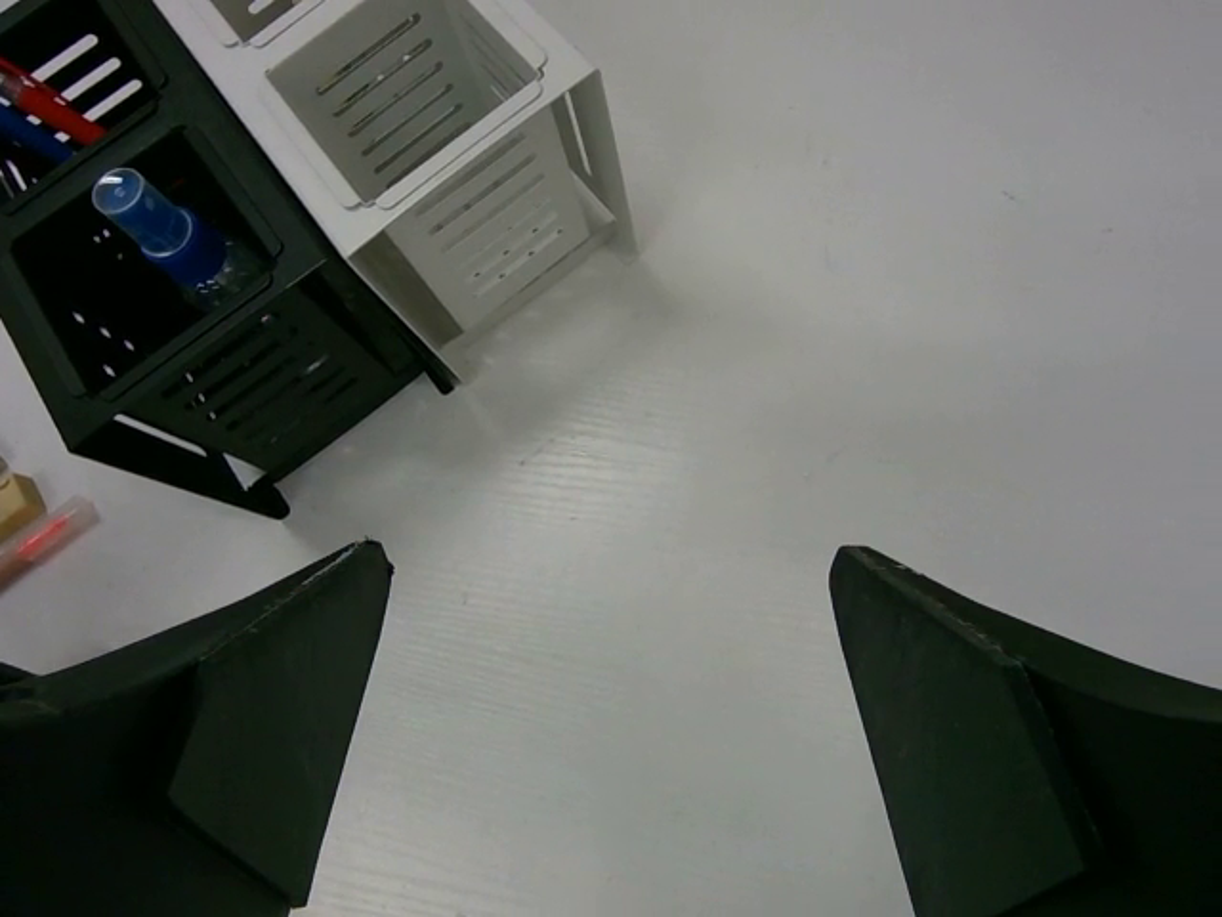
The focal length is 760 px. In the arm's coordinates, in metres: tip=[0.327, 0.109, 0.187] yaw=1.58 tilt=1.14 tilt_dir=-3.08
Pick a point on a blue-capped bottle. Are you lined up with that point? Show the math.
Blue-capped bottle: at (205, 262)
Spot straight below the gripper: (664, 621)
Gap right in the image ≈ -0.152 m
Gap up in the image ≈ 0.117 m
Image right, in the arm's axes = (cos(yaw), sin(yaw)) = (cos(1.58), sin(1.58)) = (-0.009, 1.000)
Image up, in the arm's axes = (-sin(yaw), cos(yaw)) = (-1.000, -0.009)
Move = gap right × image right + gap up × image up = -0.152 × (-0.009, 1.000) + 0.117 × (-1.000, -0.009) = (-0.116, -0.153) m
New position = tip + move = (0.327, 0.109) + (-0.116, -0.153) = (0.211, -0.044) m
Distance to move = √((-0.116)² + (-0.153)²) = 0.192 m
Lined up (within 0.02 m)? 0.192 ≥ 0.02, so no
